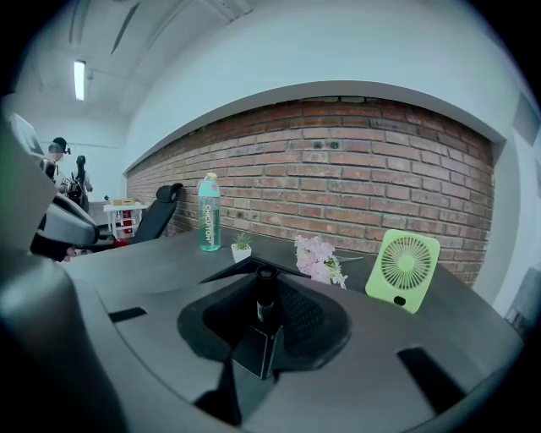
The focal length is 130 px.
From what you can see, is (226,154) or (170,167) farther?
(170,167)

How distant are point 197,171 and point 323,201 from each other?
0.872m

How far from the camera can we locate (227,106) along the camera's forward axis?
0.552 metres

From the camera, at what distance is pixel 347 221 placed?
0.489m

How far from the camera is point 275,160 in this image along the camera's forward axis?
59.5cm

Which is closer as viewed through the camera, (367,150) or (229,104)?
(367,150)

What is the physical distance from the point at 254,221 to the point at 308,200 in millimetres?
301

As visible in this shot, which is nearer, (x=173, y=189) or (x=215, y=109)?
(x=215, y=109)

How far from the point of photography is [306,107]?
1.642 feet

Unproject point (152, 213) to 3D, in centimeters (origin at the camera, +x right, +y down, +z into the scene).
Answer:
(-95.6, -0.1, 83.0)

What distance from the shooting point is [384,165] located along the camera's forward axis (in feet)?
1.313

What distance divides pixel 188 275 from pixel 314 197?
1.755 feet

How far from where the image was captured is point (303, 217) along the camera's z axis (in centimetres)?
56.7

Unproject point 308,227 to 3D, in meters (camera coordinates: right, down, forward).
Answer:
(0.178, 0.064, 0.559)

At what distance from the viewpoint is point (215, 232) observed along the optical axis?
0.429 m

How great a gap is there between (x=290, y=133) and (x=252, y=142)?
213mm

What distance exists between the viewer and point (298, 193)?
1.851ft

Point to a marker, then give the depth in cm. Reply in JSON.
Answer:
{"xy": [266, 304], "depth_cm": 10.4}
